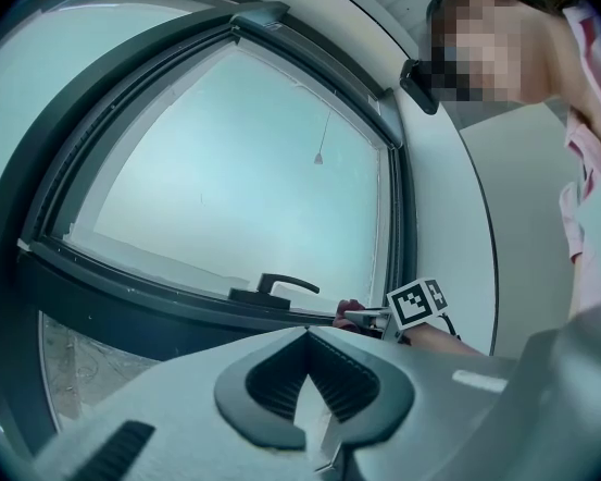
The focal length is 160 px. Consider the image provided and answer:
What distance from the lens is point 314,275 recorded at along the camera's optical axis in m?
0.39

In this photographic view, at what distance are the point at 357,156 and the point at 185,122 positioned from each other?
56.1 cm

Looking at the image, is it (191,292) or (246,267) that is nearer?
(191,292)

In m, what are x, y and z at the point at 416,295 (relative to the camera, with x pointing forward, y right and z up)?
(0.214, 0.179, -0.083)

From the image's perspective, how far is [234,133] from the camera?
1.090 ft

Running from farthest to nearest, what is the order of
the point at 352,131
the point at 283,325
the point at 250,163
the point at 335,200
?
the point at 352,131, the point at 335,200, the point at 250,163, the point at 283,325

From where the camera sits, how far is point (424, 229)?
52.0 centimetres

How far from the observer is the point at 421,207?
0.55 meters

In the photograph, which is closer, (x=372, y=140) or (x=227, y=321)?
(x=227, y=321)

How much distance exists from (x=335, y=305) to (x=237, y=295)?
0.27 meters

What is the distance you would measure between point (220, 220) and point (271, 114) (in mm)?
334

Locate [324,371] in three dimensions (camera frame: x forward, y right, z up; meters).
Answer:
(0.083, 0.015, -0.080)

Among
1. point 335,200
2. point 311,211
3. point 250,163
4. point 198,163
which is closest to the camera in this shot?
point 198,163

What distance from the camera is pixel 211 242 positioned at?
0.920ft

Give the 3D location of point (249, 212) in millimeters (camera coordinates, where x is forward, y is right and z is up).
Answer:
(329, -105, 58)

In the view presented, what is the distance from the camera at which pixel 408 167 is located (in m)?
0.60

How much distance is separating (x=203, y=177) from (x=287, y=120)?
30.3 cm

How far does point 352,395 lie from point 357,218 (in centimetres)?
50.6

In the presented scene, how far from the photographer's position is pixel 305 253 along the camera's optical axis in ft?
1.27

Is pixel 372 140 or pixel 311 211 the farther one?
pixel 372 140

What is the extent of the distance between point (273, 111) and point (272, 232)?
0.35 metres

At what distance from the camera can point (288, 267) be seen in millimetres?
358

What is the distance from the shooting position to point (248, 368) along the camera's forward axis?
5.9cm
